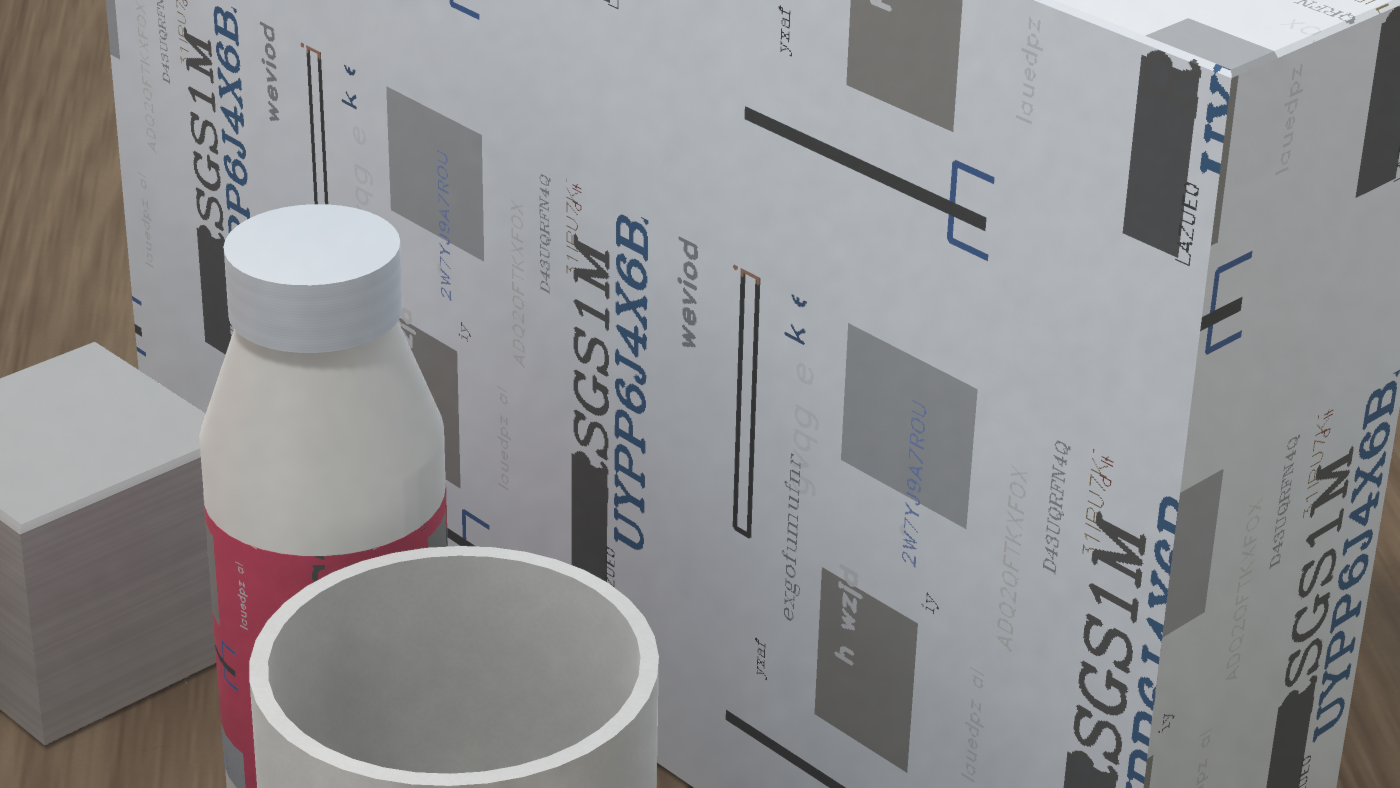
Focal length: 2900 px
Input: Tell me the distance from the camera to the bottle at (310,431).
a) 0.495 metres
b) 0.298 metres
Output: a)
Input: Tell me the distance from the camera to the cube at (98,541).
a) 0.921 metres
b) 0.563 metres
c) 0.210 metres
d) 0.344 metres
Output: b)
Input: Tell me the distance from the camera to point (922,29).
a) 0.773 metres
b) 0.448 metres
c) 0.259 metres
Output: b)
